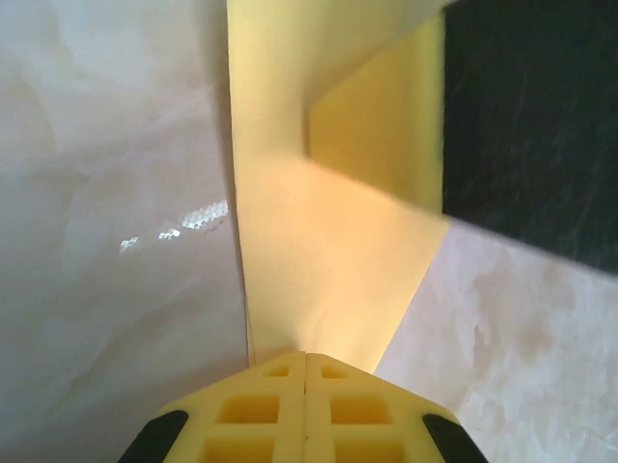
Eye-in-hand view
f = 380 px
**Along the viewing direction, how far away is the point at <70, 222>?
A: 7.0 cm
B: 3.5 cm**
A

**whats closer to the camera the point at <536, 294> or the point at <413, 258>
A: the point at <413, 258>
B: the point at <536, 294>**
A

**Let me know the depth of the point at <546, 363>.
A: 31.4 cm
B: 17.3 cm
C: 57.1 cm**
B

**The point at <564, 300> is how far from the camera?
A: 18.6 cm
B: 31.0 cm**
A

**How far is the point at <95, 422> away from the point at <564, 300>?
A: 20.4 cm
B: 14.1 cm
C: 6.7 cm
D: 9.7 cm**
A

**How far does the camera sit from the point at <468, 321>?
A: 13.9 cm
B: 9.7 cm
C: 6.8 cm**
A

